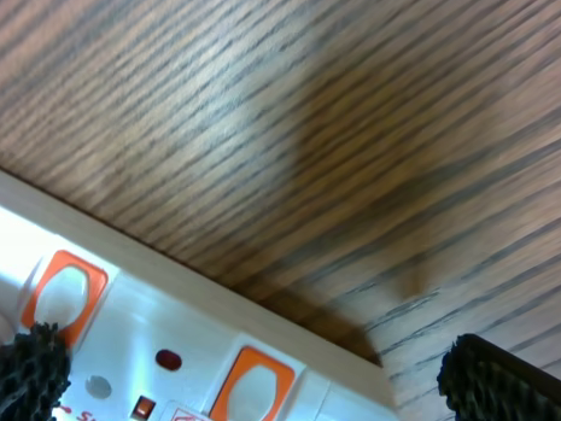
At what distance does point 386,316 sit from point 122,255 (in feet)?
0.25

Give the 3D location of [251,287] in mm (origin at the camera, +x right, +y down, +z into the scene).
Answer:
(-9, 23, 116)

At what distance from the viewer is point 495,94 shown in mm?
98

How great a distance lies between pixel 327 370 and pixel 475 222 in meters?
0.06

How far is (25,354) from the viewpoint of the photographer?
0.253ft

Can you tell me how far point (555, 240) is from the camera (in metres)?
0.11

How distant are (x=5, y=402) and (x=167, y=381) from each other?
0.04 meters

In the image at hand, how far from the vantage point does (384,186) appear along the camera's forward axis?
106 millimetres

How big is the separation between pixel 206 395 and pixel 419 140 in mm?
84

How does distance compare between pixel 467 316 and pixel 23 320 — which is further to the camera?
pixel 467 316

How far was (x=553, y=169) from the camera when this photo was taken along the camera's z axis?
4.01 inches

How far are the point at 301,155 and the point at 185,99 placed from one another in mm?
34

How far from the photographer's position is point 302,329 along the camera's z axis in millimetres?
114

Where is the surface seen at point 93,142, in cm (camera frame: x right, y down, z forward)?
(-5.3, -1.9, 10.8)

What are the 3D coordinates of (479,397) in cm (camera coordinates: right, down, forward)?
(4.3, 4.1, 8.6)

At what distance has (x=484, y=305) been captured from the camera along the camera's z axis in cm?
11.3

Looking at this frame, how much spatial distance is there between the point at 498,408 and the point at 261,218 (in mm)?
69

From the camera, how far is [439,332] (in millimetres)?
116

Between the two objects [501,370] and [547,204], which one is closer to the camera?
[501,370]

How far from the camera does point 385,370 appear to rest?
0.12 m
